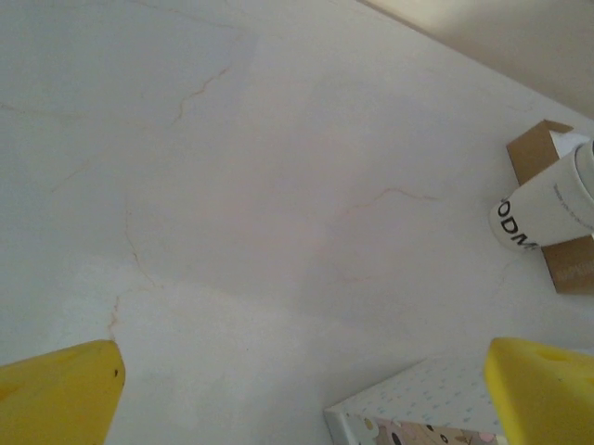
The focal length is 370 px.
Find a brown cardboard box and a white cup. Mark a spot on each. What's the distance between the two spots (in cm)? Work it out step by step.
Brown cardboard box: pixel (570, 260), depth ≈ 39.9 cm
White cup: pixel (548, 212), depth ≈ 35.3 cm
Offset in the image plane ≈ 7.6 cm
Depth offset = 39.9 - 35.3 = 4.6 cm
Straight-line distance = √(offset in the image plane² + depth offset²) = √(7.6² + 4.6²) = 8.9 cm
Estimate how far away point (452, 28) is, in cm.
53.3
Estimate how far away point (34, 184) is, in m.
0.27
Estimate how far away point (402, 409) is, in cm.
21.7
